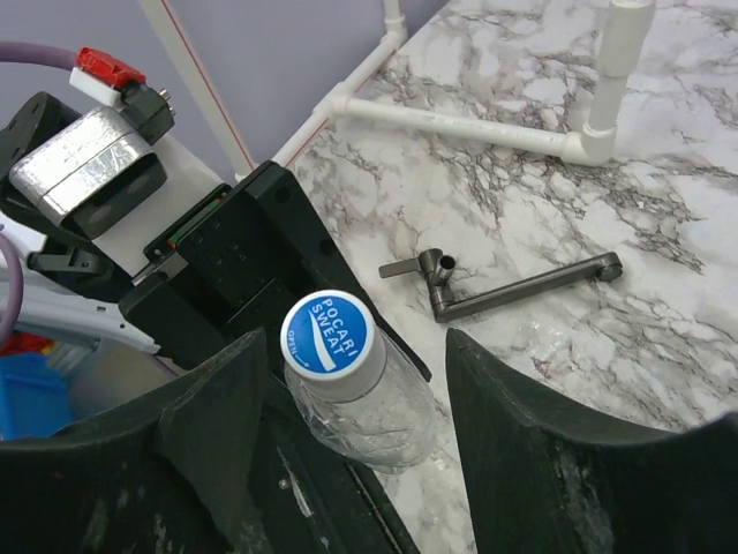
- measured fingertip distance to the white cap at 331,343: 0.6 in
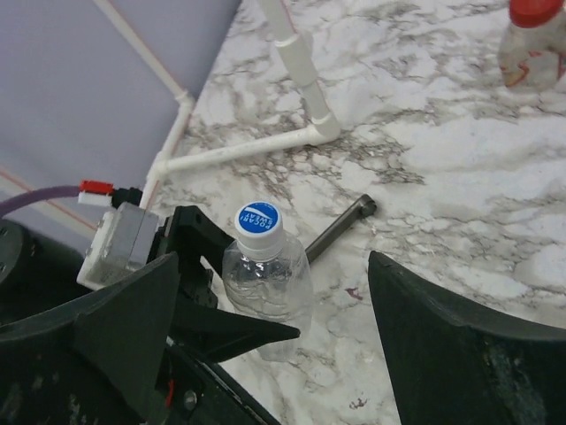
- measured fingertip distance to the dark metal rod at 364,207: 13.0 in
